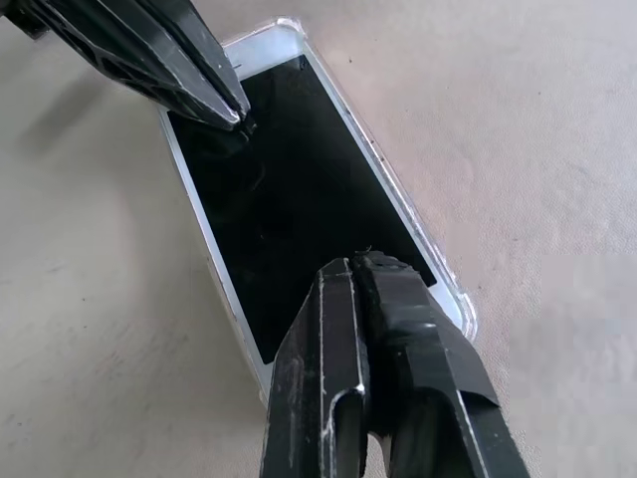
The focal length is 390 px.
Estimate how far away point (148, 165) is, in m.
0.130
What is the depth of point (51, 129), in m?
0.140
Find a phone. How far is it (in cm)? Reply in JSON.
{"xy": [309, 194], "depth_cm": 11.6}
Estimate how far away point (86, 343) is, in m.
0.119
